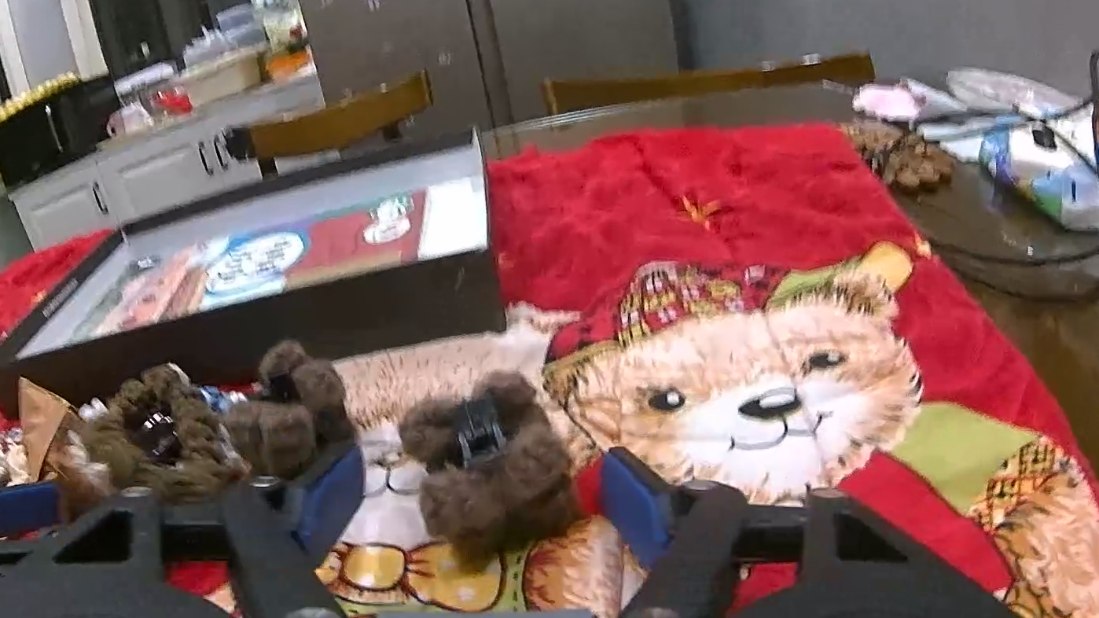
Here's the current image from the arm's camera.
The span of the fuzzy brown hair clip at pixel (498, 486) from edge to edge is 4.1 centimeters.
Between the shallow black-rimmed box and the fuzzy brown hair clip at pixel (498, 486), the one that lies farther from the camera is the shallow black-rimmed box.
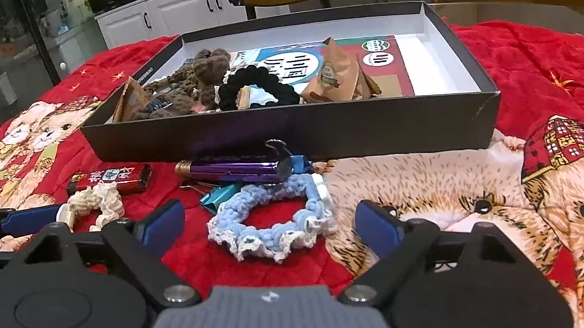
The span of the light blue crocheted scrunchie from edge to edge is 6.8 centimeters.
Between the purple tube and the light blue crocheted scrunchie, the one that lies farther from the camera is the purple tube.
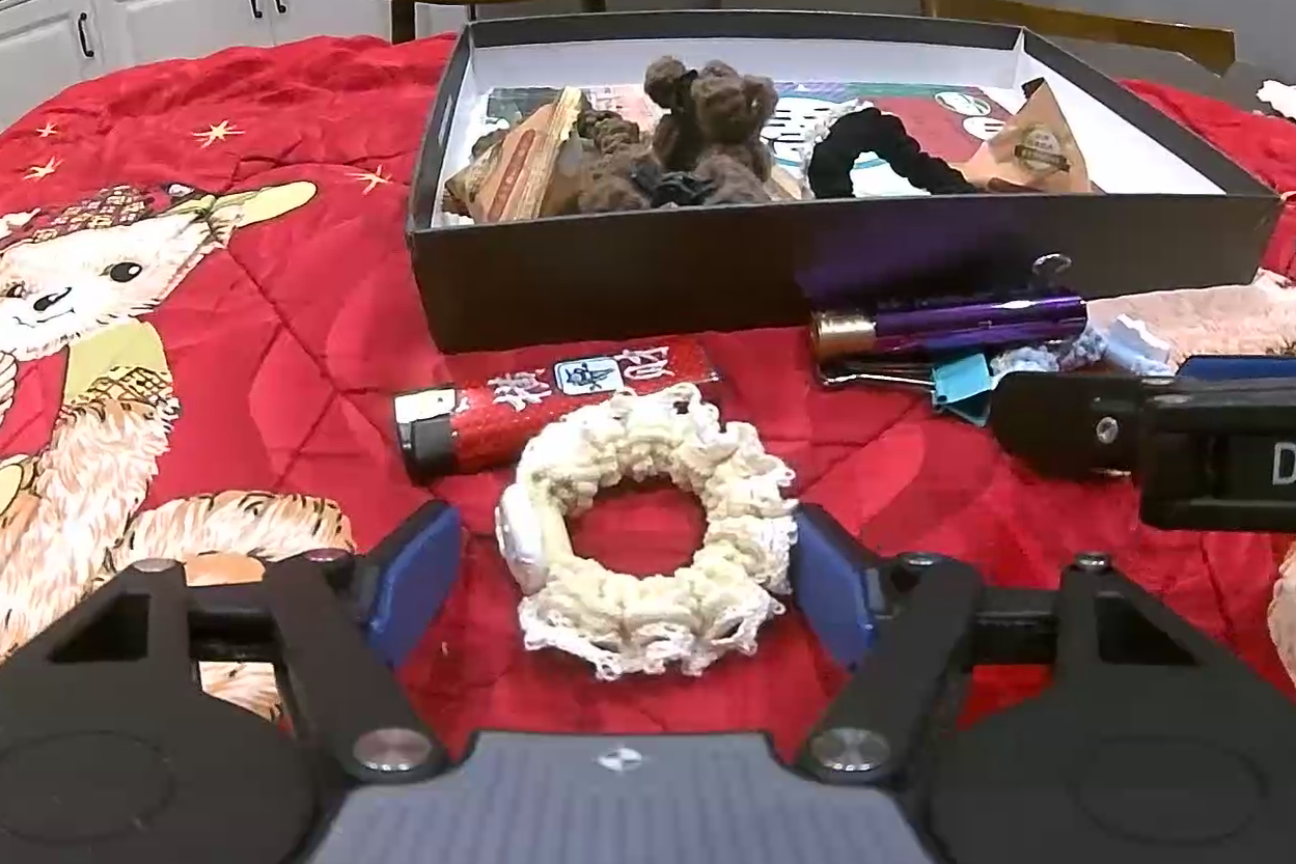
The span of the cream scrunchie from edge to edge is 5.7 centimeters.
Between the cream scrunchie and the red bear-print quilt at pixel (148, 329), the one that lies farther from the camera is the red bear-print quilt.
